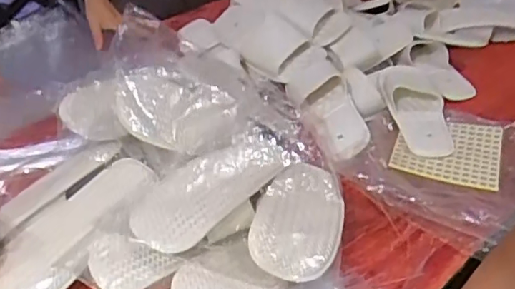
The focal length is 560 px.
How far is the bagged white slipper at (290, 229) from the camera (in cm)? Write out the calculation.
Opposite edges: (296, 163), (295, 282)
Real size parallel to the image plane: about 15.4 cm
Apparent size = sqrt((296 - 295)^2 + (282 - 163)^2) = 119 px
Depth = focal length * real size / apparent size = 560 * 15.4 / 119 = 72.5 cm
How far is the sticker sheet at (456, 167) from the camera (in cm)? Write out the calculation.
Opposite edges: (392, 148), (500, 159)
Real size parallel to the image plane: about 17.9 cm
Apparent size = sqrt((500 - 392)^2 + (159 - 148)^2) = 109 px
Depth = focal length * real size / apparent size = 560 * 17.9 / 109 = 92.0 cm
